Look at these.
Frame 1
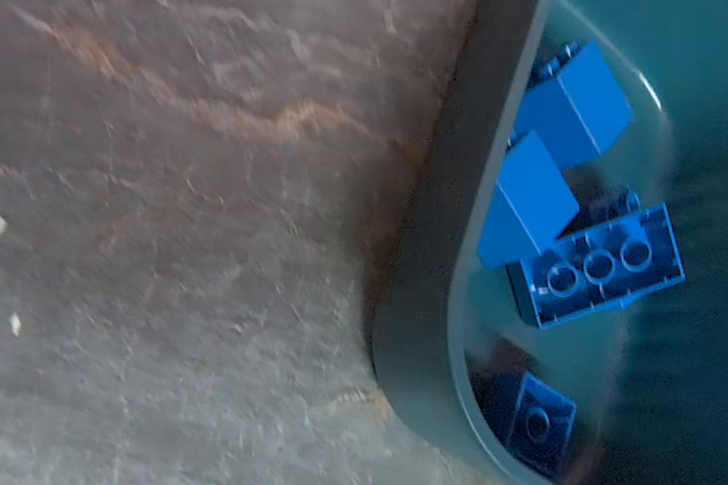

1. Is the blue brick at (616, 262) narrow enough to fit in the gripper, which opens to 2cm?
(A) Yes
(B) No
B
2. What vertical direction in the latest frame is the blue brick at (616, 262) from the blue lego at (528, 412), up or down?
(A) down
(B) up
B
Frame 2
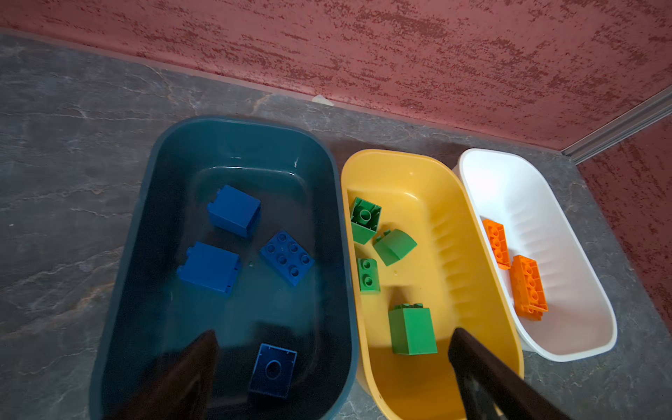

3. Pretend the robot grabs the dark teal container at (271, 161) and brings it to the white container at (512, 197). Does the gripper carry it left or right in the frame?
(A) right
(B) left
A
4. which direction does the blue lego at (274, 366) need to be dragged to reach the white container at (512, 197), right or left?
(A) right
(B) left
A
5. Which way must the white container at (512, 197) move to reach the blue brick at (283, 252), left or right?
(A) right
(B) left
B
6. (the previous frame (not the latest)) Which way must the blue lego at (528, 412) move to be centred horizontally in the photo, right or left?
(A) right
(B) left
B
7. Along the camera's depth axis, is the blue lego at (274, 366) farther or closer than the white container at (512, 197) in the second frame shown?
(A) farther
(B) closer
B
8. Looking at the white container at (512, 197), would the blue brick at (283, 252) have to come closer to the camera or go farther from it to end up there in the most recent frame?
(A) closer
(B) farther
B
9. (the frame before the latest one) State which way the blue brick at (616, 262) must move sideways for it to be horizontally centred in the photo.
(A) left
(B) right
A
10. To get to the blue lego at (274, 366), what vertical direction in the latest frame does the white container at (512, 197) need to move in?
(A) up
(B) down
B
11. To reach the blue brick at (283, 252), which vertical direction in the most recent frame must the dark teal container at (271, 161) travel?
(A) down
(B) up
A
